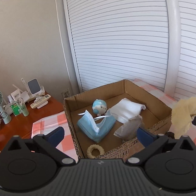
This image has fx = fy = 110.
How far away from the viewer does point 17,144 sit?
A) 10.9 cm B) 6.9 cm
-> B
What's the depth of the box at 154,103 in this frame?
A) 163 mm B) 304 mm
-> B
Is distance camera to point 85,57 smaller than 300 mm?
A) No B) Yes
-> A
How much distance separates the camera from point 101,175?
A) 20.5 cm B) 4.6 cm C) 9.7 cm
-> B
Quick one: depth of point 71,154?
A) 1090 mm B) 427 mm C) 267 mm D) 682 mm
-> C
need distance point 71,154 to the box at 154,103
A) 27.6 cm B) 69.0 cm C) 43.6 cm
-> A
